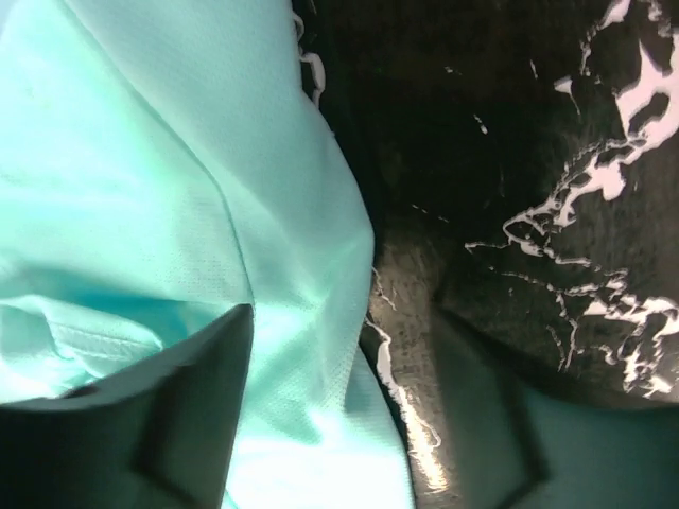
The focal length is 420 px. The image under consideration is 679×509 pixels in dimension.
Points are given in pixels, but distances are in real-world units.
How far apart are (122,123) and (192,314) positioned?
0.230 ft

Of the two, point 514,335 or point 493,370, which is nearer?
point 493,370

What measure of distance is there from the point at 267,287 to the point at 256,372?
4.2 cm

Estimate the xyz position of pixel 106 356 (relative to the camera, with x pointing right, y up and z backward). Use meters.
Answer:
(-0.093, -0.038, -0.161)

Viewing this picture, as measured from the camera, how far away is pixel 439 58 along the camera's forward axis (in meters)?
0.110

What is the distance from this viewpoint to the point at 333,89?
0.392 ft

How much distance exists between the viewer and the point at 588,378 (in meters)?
0.154

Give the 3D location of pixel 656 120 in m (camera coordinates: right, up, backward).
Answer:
(0.082, 0.036, -0.108)

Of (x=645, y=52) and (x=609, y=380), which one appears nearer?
(x=645, y=52)

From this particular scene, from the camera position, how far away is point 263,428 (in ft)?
0.554

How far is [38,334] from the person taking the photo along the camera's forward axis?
0.166m

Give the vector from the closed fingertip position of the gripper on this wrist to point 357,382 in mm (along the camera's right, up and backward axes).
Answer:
(7, -30, -18)

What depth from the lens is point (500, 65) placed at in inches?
4.27

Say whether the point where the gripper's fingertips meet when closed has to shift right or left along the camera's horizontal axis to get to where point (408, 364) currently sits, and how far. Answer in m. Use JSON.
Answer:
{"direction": "right", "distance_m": 0.028}

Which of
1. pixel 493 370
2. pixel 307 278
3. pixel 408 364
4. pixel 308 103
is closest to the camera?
pixel 493 370

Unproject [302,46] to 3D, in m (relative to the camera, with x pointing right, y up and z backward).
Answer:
(-0.011, 0.059, -0.115)

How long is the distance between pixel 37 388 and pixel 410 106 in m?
0.194

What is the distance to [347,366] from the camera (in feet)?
0.492

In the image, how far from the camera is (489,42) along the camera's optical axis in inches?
4.19

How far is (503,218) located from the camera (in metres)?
0.130

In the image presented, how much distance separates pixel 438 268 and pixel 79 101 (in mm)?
125

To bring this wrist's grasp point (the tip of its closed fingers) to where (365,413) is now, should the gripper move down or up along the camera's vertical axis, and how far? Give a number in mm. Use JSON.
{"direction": "down", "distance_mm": 44}

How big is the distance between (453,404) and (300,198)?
0.238 feet

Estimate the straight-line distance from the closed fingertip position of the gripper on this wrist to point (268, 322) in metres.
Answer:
0.026

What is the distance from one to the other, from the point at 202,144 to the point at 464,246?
0.088 m

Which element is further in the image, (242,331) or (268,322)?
(268,322)

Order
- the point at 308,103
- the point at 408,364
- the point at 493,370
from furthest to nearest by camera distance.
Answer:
the point at 408,364 > the point at 308,103 > the point at 493,370
